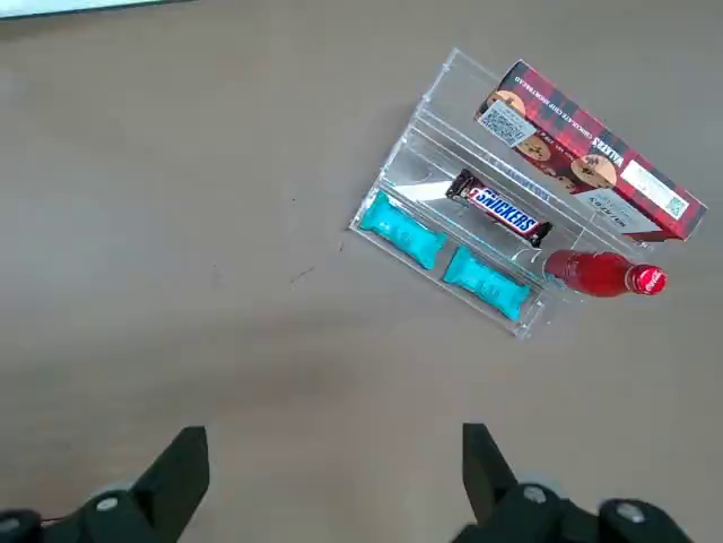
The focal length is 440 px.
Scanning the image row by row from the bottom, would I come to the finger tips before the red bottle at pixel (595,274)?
yes

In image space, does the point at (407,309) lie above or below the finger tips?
above

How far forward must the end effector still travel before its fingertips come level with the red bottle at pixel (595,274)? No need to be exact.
32 centimetres

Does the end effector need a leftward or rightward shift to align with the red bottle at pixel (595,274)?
right

